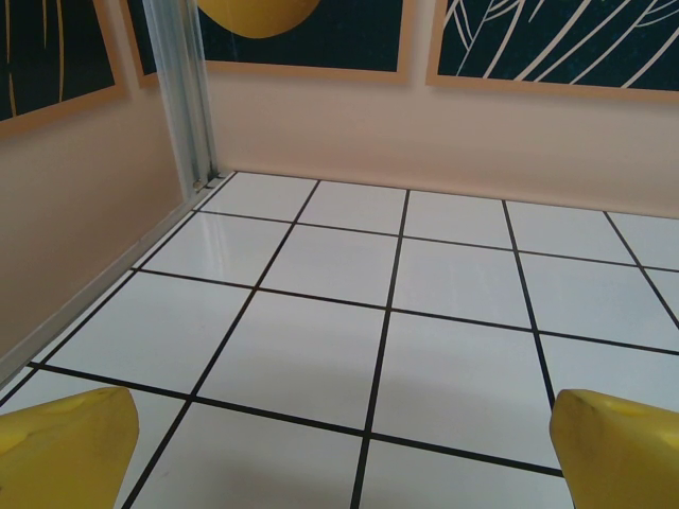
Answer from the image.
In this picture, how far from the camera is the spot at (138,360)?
approximately 25.6 cm
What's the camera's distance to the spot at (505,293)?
approximately 31.6 cm
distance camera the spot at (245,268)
approximately 33.6 cm
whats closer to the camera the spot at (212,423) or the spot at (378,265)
the spot at (212,423)
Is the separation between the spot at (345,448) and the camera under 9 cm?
no
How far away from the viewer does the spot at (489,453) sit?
approximately 21.0 cm
